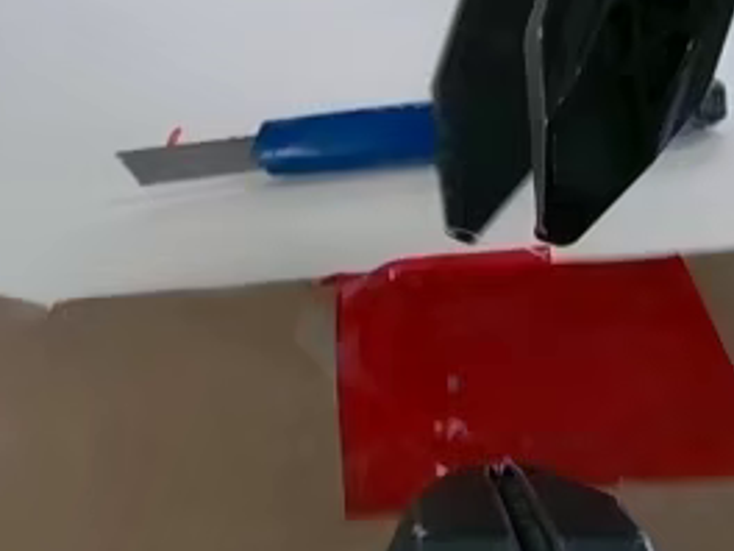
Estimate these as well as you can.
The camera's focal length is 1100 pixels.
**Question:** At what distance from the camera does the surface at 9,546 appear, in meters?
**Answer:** Approximately 0.112 m

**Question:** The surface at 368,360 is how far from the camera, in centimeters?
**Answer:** Approximately 12.8 cm

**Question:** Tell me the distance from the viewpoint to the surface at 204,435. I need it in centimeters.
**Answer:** Approximately 12.2 cm

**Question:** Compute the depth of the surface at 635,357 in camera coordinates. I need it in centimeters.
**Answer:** Approximately 12.9 cm

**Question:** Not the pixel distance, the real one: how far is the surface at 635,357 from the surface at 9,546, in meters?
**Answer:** Approximately 0.073 m

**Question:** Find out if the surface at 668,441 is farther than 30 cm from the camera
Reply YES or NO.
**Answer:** NO

